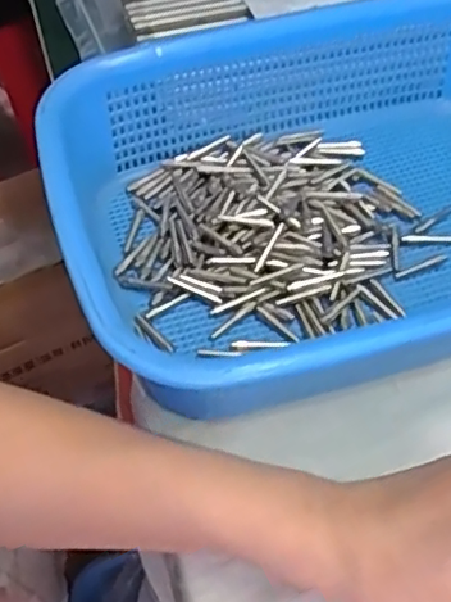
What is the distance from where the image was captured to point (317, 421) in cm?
33.2

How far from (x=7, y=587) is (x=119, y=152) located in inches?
19.53

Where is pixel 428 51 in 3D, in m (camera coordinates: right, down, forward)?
(0.117, -0.145, 0.431)

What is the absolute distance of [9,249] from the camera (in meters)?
0.878

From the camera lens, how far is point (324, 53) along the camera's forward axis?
41.8 cm

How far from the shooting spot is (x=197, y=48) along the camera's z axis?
0.390 meters

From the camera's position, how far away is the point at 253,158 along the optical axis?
421mm

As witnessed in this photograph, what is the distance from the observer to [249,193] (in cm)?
40.2

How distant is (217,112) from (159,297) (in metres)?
0.123

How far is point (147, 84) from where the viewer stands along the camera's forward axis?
38.8 cm

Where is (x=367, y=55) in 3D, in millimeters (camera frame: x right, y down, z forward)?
(81, -142, 428)

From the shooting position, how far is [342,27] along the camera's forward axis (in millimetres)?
409

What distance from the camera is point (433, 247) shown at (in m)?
0.391

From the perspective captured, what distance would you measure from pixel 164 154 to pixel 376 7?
14.2cm

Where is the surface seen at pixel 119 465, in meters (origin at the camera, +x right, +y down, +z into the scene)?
(-0.040, 0.061, 0.269)

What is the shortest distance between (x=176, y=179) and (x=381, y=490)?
228 millimetres
